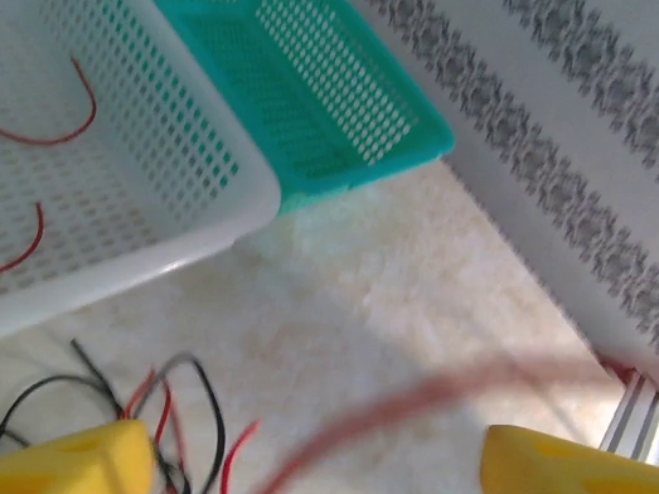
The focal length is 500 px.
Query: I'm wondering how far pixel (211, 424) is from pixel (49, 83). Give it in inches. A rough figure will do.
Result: The distance is about 12 in.
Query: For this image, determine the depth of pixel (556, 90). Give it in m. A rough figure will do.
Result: Its depth is about 0.67 m.
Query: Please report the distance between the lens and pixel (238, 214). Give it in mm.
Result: 316 mm, roughly.
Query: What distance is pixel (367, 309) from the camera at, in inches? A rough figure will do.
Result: That's 19 in.
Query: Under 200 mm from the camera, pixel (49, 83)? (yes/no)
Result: No.
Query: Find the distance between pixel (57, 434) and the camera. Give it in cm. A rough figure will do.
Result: It's 28 cm away.
